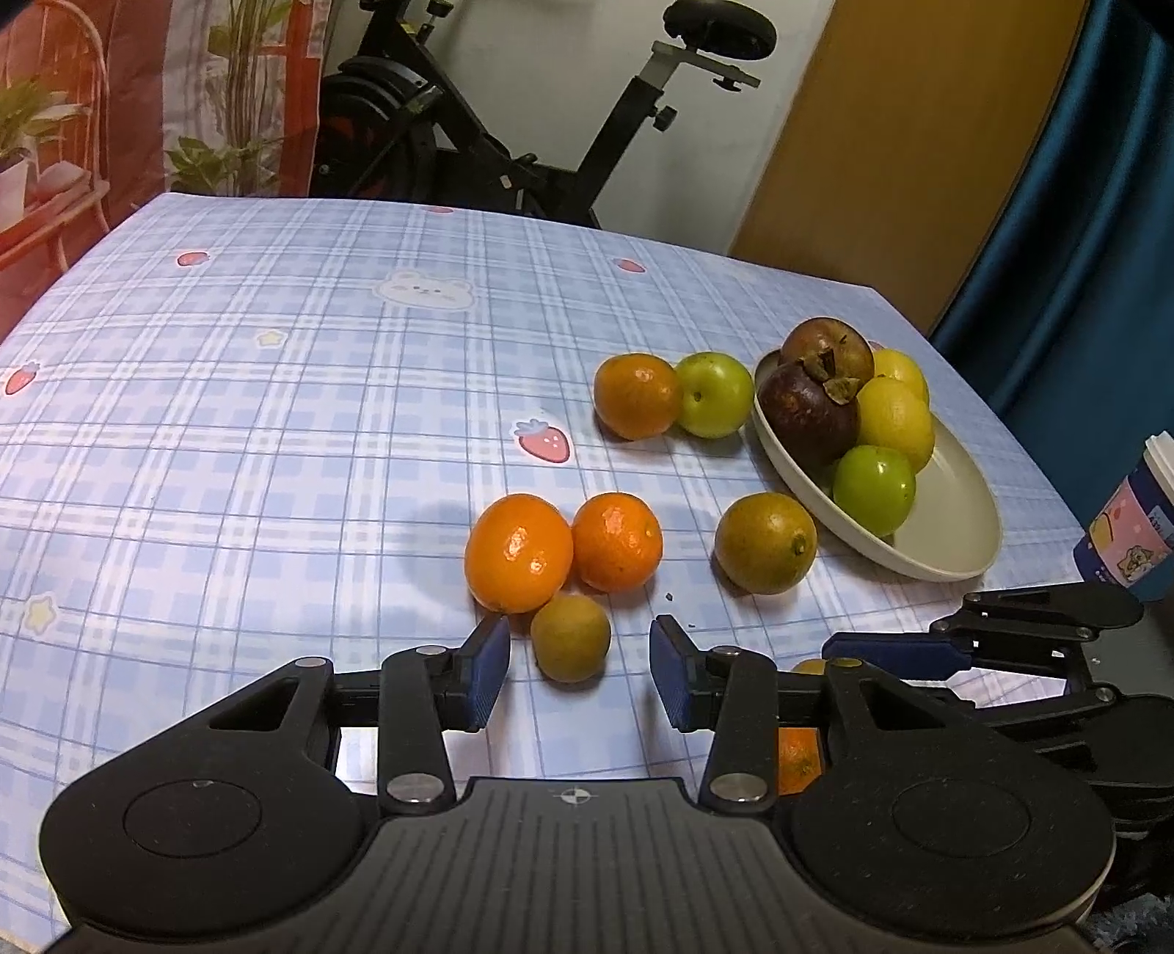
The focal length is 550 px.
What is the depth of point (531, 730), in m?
0.167
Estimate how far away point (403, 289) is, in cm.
32.1
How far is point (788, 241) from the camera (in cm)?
63.7
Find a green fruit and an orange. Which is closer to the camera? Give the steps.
Green fruit: pixel (874, 488), depth ≈ 24.3 cm
Orange: pixel (519, 551), depth ≈ 17.4 cm
Compare the depths: 17.4 < 24.3
Closer: orange
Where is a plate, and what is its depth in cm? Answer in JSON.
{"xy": [952, 534], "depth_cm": 29.2}
